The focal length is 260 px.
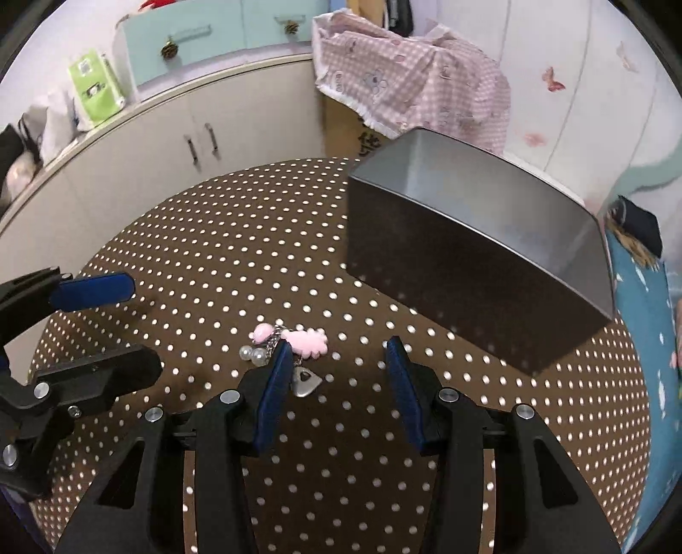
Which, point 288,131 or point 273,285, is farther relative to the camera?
point 288,131

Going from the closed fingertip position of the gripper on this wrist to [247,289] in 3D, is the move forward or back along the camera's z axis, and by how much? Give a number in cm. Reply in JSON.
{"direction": "forward", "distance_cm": 2.7}

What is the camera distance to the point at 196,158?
61.7 cm

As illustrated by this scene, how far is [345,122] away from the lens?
822 millimetres

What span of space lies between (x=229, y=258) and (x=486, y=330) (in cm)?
16.5

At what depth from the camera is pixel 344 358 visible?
13.1 centimetres

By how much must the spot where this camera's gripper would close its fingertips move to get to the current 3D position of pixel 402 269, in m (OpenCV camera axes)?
(0.032, -0.044, 0.001)

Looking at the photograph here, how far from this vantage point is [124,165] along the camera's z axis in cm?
45.9

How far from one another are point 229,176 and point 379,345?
0.722ft

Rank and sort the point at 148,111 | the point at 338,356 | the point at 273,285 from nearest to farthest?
the point at 338,356 → the point at 273,285 → the point at 148,111

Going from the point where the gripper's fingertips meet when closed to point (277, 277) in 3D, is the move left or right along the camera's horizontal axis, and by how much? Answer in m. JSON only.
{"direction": "left", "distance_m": 0.038}

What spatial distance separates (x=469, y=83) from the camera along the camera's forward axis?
57.5 centimetres

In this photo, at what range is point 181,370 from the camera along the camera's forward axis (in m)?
0.125

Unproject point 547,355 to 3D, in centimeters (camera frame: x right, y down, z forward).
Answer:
(10.8, 3.7, 10.0)

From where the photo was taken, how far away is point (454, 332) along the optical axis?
0.449 feet

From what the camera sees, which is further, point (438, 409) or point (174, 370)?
point (174, 370)

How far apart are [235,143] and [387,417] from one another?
2.743 feet

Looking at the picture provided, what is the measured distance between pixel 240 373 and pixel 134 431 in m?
0.074

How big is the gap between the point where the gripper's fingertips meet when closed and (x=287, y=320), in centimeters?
3.6

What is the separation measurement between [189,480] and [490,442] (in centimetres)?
13.4

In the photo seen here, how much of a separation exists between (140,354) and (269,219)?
0.147 m

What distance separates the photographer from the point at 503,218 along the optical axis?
159 millimetres

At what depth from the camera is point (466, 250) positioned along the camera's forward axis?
0.318 feet

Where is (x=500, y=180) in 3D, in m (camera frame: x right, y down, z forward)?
(0.110, -0.069, 0.141)

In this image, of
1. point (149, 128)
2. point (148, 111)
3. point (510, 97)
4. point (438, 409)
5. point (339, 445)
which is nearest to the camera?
point (438, 409)

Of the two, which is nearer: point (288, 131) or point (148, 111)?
point (148, 111)

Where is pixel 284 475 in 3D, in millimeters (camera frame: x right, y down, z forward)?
(-24, 87, 96)
